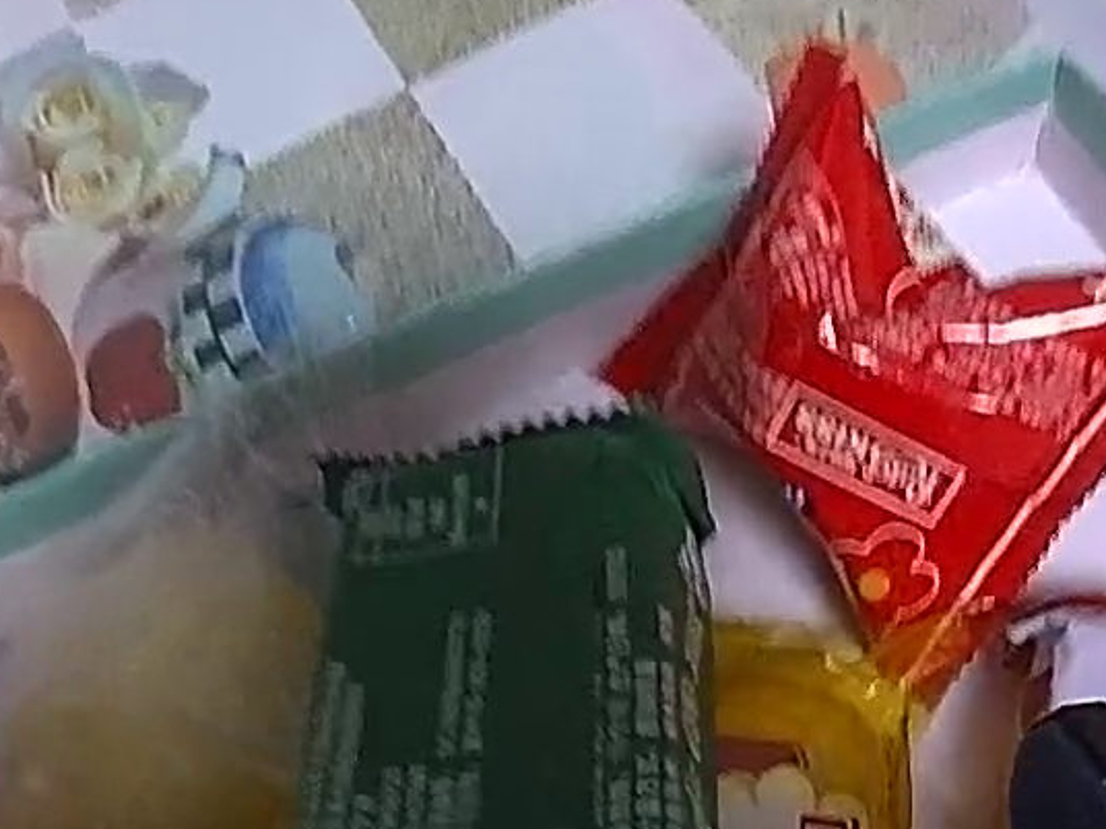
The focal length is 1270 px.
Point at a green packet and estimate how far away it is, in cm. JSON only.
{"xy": [512, 700], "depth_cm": 13.0}
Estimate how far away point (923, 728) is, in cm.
18.0
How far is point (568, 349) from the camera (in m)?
0.220
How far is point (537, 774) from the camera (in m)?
0.123
